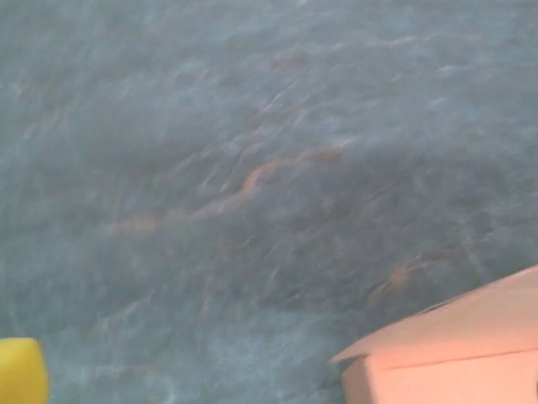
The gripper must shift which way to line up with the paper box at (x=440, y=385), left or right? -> Right, I think.
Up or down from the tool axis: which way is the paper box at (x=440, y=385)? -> The gripper should go down.
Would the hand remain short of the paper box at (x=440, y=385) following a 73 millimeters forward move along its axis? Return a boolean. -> True
